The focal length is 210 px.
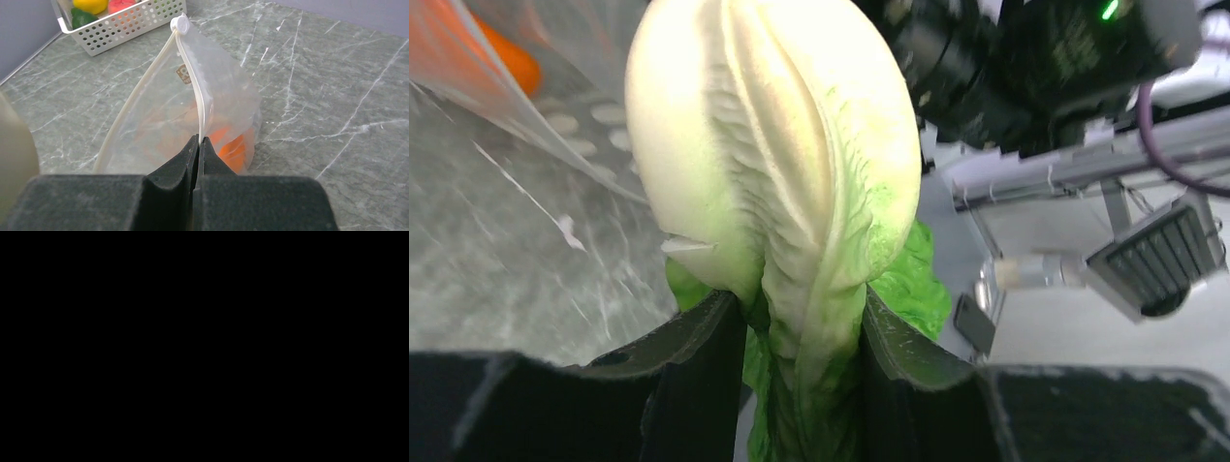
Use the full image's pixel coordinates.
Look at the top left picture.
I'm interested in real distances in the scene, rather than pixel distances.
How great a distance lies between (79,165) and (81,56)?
281 mm

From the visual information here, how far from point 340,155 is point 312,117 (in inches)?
3.23

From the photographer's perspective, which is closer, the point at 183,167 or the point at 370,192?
the point at 183,167

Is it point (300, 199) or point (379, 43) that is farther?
point (379, 43)

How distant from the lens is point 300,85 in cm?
43.2

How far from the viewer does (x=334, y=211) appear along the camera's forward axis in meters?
0.321

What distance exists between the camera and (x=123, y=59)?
0.498 m

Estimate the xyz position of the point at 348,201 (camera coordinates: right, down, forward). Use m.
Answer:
(0.221, 0.137, 0.327)

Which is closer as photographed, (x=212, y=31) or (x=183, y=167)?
(x=183, y=167)

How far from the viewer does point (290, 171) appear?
354 mm

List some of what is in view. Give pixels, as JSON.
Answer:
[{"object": "zip-top bag", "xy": [226, 101]}]

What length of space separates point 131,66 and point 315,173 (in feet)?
1.437

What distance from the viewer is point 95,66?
0.493 m

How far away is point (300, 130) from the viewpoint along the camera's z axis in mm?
386

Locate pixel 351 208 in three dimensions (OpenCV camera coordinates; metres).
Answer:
(0.223, 0.146, 0.322)

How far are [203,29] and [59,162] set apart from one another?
42.7 centimetres

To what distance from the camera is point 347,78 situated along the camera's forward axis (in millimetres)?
433

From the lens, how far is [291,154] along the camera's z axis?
0.367 meters
